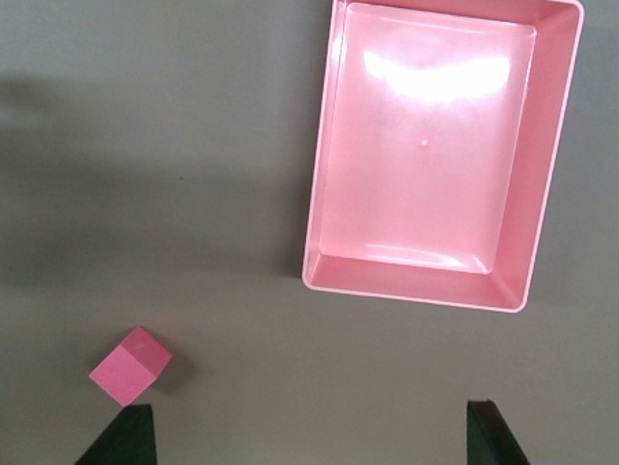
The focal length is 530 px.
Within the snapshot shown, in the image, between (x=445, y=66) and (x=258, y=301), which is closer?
(x=445, y=66)

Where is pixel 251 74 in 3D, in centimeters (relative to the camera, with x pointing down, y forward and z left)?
(-18.3, 61.4, 6.6)

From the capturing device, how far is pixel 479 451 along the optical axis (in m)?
0.133

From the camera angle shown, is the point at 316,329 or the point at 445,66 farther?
the point at 316,329

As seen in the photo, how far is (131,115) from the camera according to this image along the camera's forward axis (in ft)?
2.087

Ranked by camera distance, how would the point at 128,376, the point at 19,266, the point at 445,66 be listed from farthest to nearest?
1. the point at 19,266
2. the point at 128,376
3. the point at 445,66

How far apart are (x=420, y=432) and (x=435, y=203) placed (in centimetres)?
31.3

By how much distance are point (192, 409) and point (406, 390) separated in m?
0.286

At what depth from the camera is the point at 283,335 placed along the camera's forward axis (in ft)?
2.263

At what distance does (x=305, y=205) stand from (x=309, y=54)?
176mm

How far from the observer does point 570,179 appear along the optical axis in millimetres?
611

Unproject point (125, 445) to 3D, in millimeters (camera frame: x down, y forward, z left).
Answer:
(52, 134, 45)

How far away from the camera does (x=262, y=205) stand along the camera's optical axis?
25.60 inches

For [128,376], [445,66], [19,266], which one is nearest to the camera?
[445,66]

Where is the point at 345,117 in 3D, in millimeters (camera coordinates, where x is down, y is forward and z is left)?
(-135, 615, -42)

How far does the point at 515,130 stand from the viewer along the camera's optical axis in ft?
1.975

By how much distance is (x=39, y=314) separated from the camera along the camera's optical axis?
0.709 meters

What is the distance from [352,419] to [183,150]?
0.410m

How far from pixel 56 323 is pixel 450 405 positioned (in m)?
0.525

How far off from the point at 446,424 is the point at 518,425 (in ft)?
0.313

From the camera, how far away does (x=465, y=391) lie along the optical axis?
0.690 meters

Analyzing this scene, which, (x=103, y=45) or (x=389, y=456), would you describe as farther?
(x=389, y=456)

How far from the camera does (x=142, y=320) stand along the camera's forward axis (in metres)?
0.700
